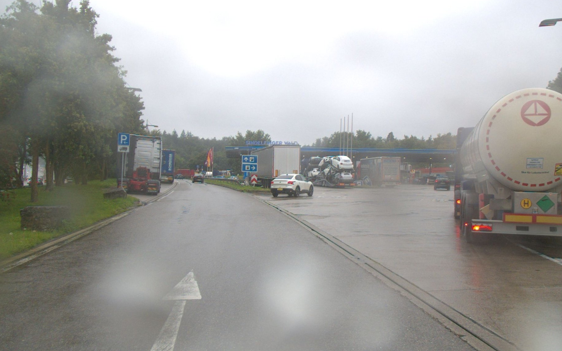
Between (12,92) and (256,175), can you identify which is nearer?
(12,92)

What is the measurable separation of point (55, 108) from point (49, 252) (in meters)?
10.5

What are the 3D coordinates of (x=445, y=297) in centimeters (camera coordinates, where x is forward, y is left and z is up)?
(635, -211, -149)

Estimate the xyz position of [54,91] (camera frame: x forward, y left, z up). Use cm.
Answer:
(1843, 833, 293)

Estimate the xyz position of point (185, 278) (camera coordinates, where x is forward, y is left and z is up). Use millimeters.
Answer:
(7270, 1389, -1426)

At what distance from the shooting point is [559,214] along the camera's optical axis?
951 cm

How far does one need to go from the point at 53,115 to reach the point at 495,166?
14854 mm

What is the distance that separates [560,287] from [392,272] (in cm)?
237

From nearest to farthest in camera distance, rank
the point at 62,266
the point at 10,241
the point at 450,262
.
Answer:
the point at 62,266
the point at 450,262
the point at 10,241

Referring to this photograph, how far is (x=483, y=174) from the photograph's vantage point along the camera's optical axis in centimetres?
1045

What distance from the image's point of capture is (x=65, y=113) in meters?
19.0

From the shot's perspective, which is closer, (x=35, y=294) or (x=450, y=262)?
(x=35, y=294)

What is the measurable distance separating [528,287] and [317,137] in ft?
127

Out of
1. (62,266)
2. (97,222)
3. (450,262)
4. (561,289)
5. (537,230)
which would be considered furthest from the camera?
(97,222)

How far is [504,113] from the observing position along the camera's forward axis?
400 inches

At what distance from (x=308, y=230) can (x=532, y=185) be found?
6008 mm

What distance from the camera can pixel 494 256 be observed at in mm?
9844

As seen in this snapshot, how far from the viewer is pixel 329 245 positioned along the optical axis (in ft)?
36.2

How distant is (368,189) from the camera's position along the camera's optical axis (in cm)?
6341

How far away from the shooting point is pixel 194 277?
24.4ft

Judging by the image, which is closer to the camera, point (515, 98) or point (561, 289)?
point (561, 289)

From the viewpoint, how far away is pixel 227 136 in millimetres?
47282

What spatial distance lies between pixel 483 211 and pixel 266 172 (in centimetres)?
3558
